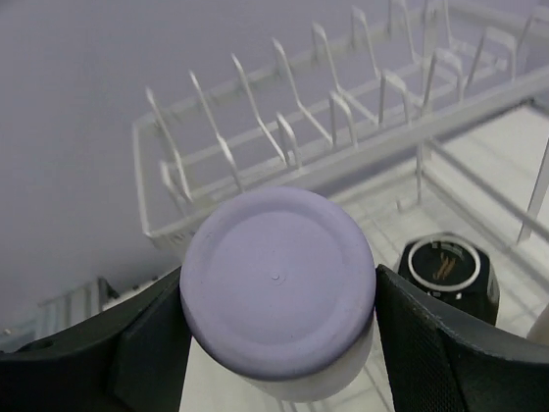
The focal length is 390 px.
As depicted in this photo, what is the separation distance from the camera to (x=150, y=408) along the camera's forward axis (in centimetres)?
10.0

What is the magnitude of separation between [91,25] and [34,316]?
399 millimetres

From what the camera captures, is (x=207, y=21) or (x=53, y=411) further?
(x=207, y=21)

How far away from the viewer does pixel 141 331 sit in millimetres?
95

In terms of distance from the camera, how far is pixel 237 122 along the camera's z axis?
477 millimetres

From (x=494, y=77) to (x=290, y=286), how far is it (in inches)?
24.35

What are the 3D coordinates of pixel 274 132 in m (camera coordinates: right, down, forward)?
(0.001, -0.094, 0.503)

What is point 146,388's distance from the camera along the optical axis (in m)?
0.097

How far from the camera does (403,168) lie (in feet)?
1.845

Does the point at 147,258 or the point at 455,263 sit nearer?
the point at 455,263

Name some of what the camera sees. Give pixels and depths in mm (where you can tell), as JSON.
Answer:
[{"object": "upside-down lavender cup", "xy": [277, 282], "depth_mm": 117}, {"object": "white wire dish rack", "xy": [357, 118]}, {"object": "black cup", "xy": [449, 271], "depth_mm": 251}]

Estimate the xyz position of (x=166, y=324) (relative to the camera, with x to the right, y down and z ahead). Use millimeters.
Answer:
(-32, 35, 113)

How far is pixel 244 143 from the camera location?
19.53 inches

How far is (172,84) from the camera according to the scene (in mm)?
426

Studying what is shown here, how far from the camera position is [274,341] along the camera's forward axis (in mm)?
108

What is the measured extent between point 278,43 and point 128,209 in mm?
271

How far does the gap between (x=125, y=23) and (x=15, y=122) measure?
15.0cm

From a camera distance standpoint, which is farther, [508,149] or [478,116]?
[508,149]
